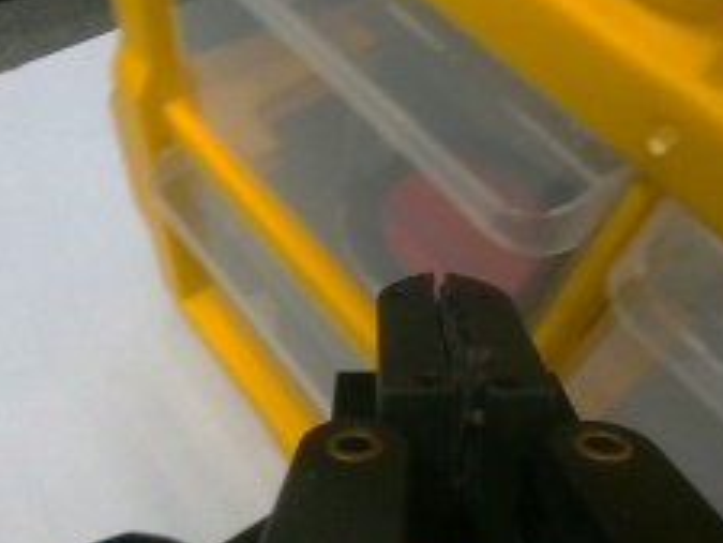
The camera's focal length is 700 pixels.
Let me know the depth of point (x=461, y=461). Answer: around 8.3 cm
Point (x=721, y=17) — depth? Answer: around 6.8 cm
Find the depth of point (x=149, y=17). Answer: around 16.8 cm
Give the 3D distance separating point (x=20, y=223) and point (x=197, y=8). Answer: around 19.1 cm
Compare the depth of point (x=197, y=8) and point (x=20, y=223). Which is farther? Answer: point (x=20, y=223)
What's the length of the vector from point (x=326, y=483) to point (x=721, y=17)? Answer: around 6.0 cm
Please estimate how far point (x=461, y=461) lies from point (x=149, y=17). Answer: around 13.4 cm
